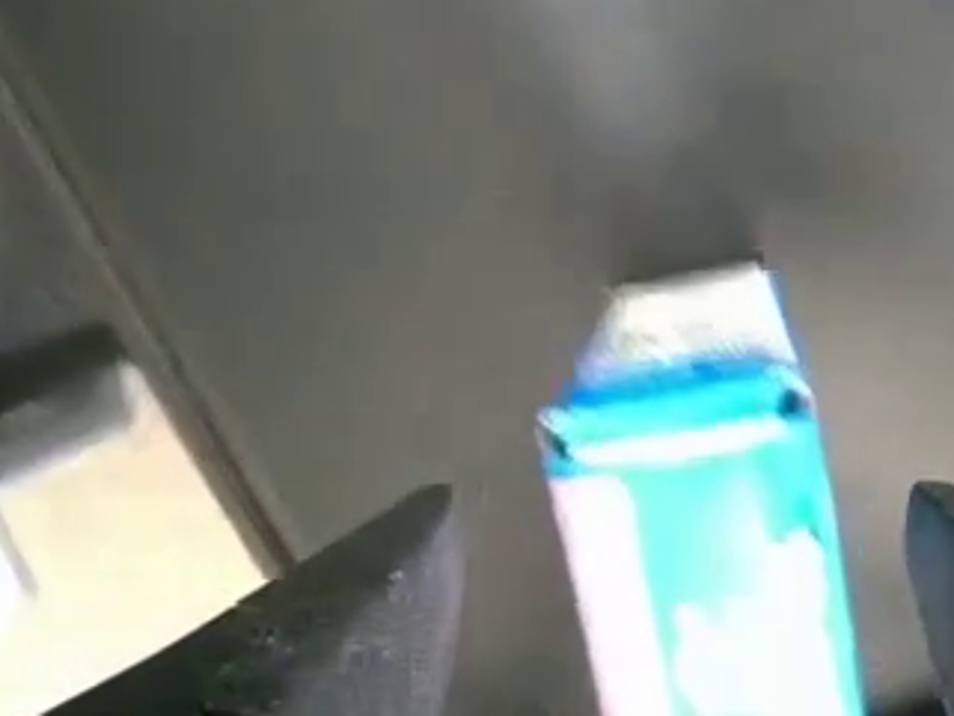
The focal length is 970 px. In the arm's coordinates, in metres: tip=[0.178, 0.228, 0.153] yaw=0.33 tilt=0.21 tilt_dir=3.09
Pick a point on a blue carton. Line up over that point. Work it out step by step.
Blue carton: at (685, 461)
Where the gripper would land: (734, 446)
Gap right in the picture ≈ -0.007 m
Gap up in the picture ≈ -0.003 m
Picture right, in the arm's axes = (cos(yaw), sin(yaw)) = (cos(0.33), sin(0.33)) = (0.946, 0.324)
Picture up, in the arm's axes = (-sin(yaw), cos(yaw)) = (-0.324, 0.946)
Move = gap right * picture right + gap up * picture up = -0.007 * (0.946, 0.324) + (-0.003) * (-0.324, 0.946) = (-0.006, -0.005) m
Target = tip + move = (0.178, 0.228) + (-0.006, -0.005) = (0.172, 0.223) m
Length of the move = sqrt((-0.006)^2 + (-0.005)^2) = 0.008 m
Already lined up (within 0.02 m)? 0.008 < 0.02, so yes
